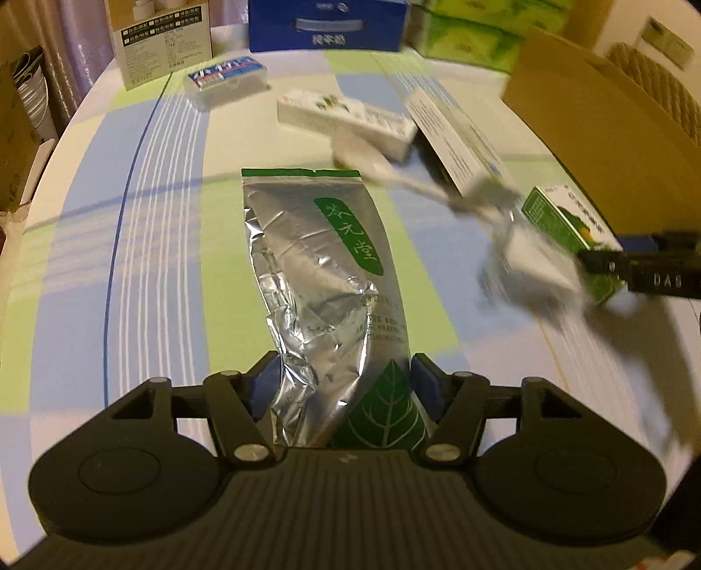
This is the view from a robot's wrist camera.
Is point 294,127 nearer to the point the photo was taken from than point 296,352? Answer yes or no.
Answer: No.
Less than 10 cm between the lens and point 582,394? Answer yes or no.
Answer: No.
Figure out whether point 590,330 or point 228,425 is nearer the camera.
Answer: The closer one is point 228,425.
